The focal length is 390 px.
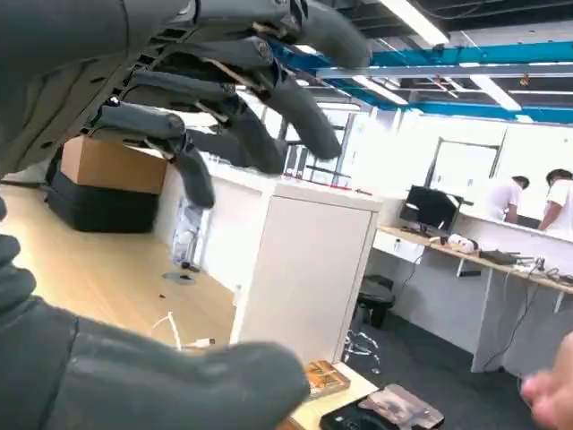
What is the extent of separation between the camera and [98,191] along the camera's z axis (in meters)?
0.890

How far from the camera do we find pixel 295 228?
0.470 metres

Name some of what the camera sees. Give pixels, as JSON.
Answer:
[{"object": "sensor", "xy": [388, 413]}]

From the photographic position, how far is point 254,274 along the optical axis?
17.63 inches

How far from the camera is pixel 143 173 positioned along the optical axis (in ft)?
3.120

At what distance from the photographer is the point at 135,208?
3.151 feet

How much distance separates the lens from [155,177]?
0.972 m
